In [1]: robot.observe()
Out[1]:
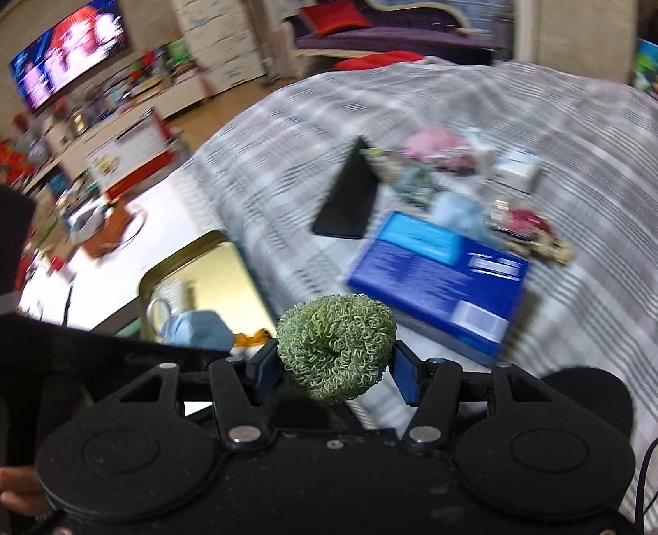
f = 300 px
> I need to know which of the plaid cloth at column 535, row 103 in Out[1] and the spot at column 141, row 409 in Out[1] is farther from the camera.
The plaid cloth at column 535, row 103 in Out[1].
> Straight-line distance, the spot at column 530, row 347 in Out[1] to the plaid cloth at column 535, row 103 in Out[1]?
564 mm.
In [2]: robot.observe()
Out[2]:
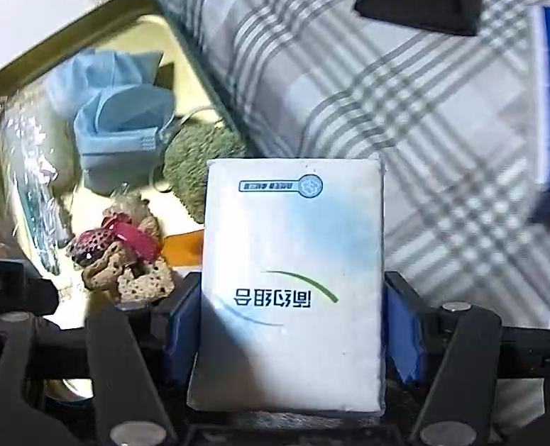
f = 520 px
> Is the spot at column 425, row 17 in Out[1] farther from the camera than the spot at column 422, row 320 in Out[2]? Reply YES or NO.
YES.
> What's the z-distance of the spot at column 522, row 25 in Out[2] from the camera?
272 mm.
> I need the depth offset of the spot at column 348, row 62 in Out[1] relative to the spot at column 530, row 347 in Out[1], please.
902 mm.
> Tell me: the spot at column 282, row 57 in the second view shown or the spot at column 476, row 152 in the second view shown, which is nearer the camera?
The spot at column 476, row 152 in the second view shown.
